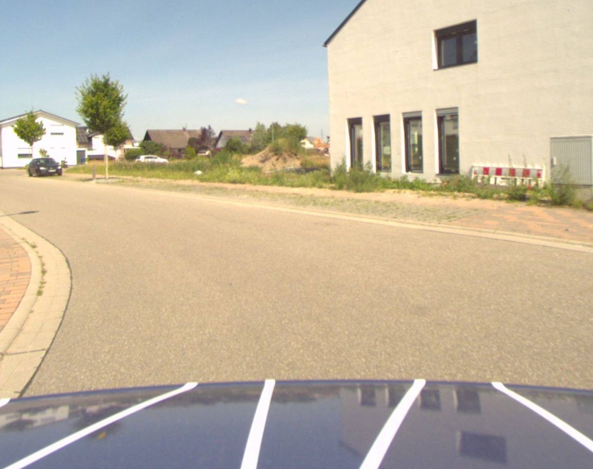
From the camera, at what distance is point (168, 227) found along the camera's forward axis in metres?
9.54

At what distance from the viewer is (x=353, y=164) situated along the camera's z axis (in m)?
18.9

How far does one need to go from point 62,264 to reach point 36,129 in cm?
3588

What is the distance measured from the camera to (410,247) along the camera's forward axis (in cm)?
716

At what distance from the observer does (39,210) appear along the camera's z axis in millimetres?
13165

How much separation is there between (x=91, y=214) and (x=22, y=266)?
218 inches

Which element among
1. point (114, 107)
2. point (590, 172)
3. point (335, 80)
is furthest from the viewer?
point (114, 107)

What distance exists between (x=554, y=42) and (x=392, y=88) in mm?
5602

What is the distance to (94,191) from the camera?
18.4m

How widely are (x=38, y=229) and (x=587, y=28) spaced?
48.4 ft

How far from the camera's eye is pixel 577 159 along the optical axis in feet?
29.2

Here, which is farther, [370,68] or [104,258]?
[370,68]

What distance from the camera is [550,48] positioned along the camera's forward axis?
485 inches

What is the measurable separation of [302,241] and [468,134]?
371 inches

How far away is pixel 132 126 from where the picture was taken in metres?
51.0

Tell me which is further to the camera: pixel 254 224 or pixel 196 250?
pixel 254 224

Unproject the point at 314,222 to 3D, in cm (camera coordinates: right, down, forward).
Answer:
(36, -29, 964)

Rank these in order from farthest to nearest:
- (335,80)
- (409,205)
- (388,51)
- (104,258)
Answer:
(335,80)
(388,51)
(409,205)
(104,258)

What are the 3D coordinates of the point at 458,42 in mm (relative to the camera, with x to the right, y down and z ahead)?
(5433, -6478, 14433)

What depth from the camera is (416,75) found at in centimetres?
1559

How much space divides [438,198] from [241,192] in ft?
22.1

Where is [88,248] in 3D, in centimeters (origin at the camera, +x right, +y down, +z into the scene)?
(-377, 23, 792)

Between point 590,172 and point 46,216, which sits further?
point 46,216
